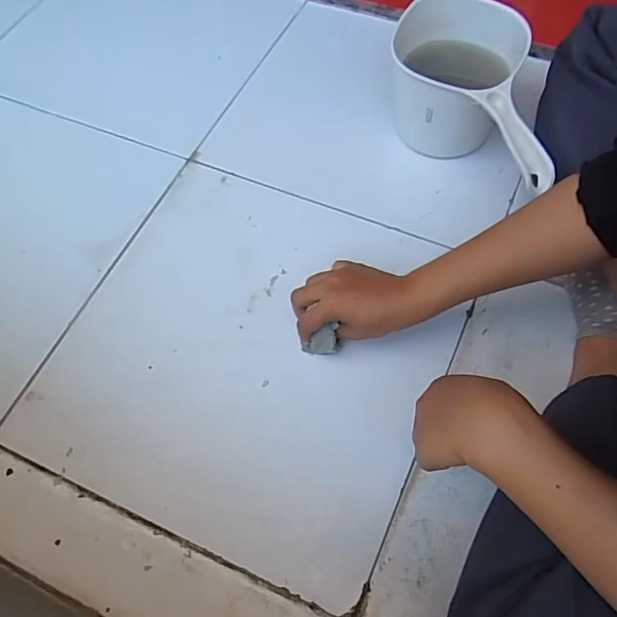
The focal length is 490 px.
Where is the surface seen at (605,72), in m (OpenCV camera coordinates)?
(0.283, -0.222, 0.473)

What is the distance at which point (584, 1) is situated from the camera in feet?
2.694

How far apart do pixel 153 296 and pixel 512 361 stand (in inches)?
15.71

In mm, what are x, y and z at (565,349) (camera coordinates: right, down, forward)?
(263, 43, 488)

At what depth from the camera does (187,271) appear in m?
0.580

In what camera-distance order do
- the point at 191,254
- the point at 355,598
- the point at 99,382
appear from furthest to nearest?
the point at 191,254
the point at 99,382
the point at 355,598

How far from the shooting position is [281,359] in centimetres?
52.1

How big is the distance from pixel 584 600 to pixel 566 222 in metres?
0.267

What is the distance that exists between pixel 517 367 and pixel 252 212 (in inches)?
13.87

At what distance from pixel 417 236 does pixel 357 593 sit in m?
0.384

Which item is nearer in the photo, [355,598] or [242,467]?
[355,598]

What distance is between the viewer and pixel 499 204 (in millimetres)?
600

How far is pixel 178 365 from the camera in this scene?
52.5cm

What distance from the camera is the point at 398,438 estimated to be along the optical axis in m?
0.469

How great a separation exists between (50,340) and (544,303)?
542 mm

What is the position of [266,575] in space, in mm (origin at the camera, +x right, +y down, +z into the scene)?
(-38, 242, 426)

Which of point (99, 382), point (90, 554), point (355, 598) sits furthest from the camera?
point (99, 382)

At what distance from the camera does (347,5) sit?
2.554 feet

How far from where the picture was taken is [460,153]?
628 millimetres

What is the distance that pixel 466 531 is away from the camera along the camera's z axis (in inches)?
16.69

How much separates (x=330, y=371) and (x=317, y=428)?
0.206 ft

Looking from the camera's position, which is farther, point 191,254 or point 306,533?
point 191,254

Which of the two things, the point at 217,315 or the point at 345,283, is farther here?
the point at 217,315
